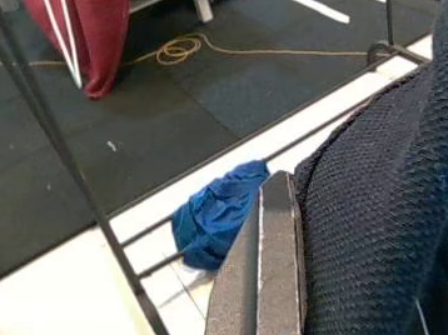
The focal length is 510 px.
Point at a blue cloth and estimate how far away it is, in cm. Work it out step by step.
Pixel: (218, 219)
Edges: (184, 263), (237, 165)
Apparent size = √((237 - 184)² + (263 - 165)²) = 111 px
True size ≈ 25.2 cm
Depth = focal length × true size / apparent size = 510 × 25.2 / 111 = 115.8 cm
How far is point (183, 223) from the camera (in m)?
1.143
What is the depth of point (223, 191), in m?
1.152
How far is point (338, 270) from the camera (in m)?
0.065
